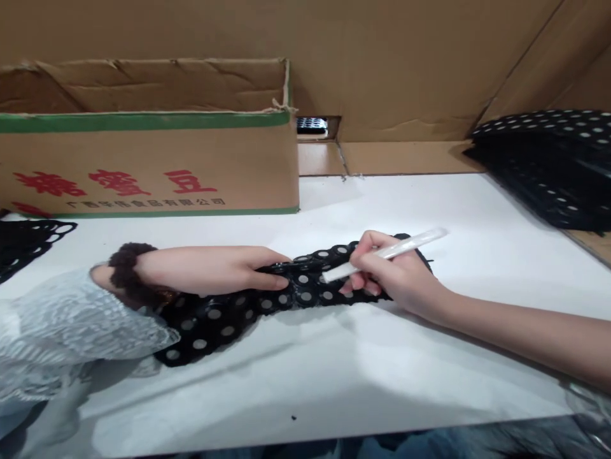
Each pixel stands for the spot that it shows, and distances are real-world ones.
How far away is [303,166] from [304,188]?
8.7cm

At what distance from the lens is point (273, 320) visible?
19.4 cm

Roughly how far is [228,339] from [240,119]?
0.246 metres

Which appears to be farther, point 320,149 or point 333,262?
point 320,149

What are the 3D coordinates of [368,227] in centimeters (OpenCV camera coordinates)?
(9.2, -0.4, 28.2)

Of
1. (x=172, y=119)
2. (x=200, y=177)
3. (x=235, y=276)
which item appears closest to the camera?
(x=235, y=276)

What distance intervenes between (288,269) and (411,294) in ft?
0.355

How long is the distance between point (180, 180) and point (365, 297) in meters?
0.269

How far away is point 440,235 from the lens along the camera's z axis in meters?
0.158

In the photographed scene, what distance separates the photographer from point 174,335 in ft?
0.539

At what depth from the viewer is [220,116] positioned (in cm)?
17.6

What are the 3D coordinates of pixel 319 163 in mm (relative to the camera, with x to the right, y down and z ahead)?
(30, -181, 421)

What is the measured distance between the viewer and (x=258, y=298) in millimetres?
198

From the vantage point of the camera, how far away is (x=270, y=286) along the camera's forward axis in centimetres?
18.0

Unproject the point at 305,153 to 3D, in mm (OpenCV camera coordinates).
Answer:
(2, -226, 456)

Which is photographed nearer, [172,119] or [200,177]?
[172,119]

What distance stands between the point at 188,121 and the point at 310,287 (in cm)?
22.2

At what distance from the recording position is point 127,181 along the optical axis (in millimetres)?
248

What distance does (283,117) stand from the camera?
182 millimetres

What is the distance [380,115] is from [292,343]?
1.809ft

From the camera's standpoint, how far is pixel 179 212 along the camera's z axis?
0.296 m

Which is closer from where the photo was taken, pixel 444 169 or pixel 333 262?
pixel 333 262

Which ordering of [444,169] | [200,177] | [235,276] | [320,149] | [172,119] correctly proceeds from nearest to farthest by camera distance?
1. [235,276]
2. [172,119]
3. [200,177]
4. [444,169]
5. [320,149]
